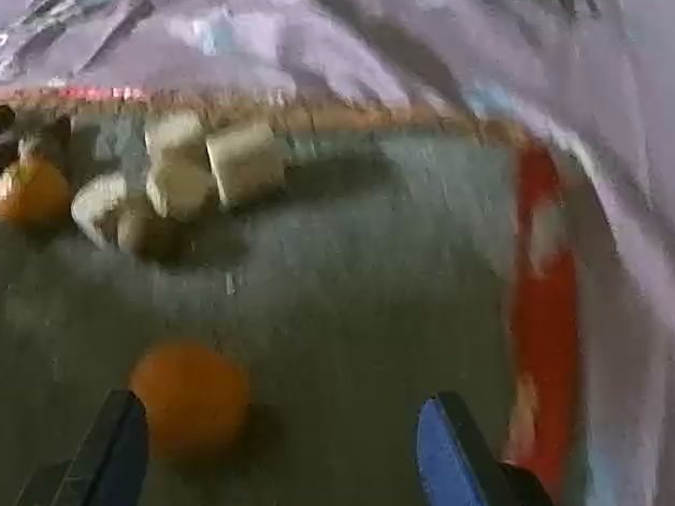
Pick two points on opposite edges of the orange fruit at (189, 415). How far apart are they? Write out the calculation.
Actual size: about 3.2 cm
Endpoints: (189, 343), (189, 458)
Size in the image = 458 - 343 = 115 px
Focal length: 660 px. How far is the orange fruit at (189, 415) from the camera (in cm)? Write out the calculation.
Depth = focal length * actual size / size in the image = 660 * 3.2 / 115 = 18.4 cm
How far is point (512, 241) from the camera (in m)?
0.212
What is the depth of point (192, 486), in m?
0.182
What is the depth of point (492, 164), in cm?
23.2
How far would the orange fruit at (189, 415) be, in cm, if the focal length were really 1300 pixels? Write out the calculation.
Depth = focal length * actual size / size in the image = 1300 * 3.2 / 115 = 36.2 cm
